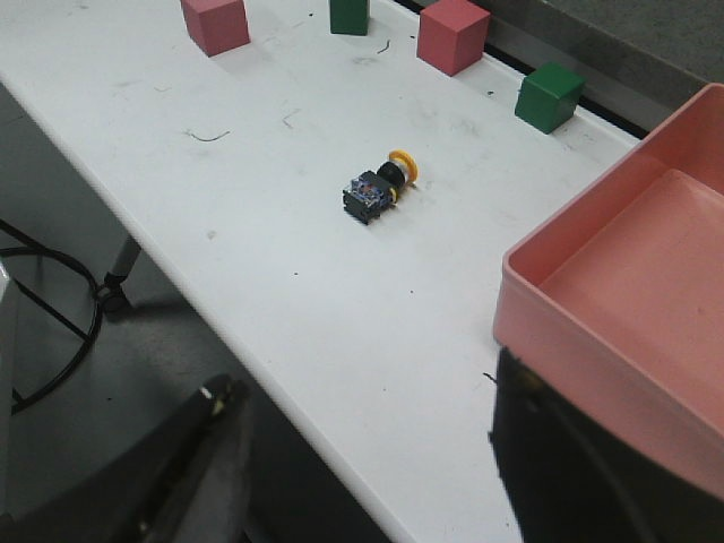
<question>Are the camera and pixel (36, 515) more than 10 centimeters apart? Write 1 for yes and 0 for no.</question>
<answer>0</answer>
